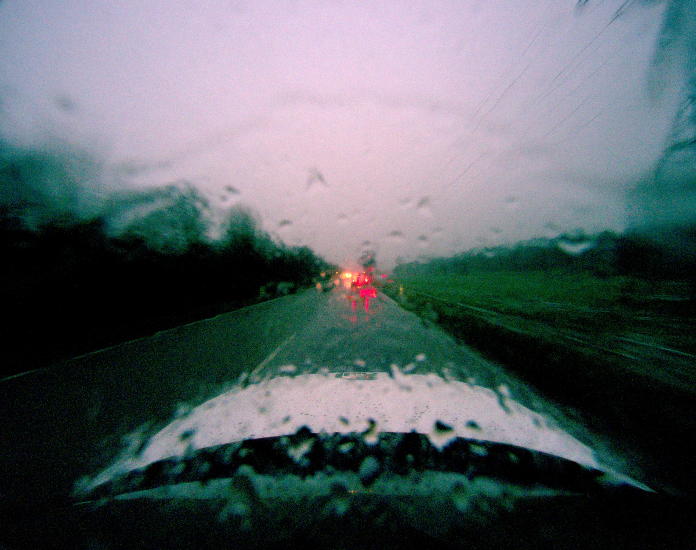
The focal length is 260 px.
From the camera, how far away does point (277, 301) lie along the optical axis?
15.5 meters

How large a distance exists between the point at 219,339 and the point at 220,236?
16977mm

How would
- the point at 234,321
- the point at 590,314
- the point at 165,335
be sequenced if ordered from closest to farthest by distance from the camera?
the point at 165,335
the point at 234,321
the point at 590,314

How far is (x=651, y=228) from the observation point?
61.9 feet

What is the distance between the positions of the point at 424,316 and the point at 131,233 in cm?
1350

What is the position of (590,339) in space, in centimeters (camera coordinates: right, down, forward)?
(841, 229, 922)

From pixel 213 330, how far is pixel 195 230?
2161 cm

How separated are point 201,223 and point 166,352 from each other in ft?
62.7

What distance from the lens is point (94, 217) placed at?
10776 millimetres

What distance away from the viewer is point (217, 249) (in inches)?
806

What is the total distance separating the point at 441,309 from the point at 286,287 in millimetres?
27994

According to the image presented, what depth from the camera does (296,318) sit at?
31.2ft

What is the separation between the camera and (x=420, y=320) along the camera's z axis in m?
8.87

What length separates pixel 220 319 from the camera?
9.43 m

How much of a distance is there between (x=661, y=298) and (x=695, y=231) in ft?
35.7

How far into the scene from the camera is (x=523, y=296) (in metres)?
27.7

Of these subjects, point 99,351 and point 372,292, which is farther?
point 372,292

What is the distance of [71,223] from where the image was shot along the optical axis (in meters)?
9.19

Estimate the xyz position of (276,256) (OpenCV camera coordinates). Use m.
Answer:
(-9.90, -2.12, 33.81)

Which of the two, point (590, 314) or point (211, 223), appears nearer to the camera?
point (590, 314)

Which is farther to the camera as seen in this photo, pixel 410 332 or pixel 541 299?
pixel 541 299

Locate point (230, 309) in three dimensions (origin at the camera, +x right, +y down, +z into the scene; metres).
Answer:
(-5.69, 1.65, 12.09)

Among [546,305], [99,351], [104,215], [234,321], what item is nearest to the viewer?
[99,351]
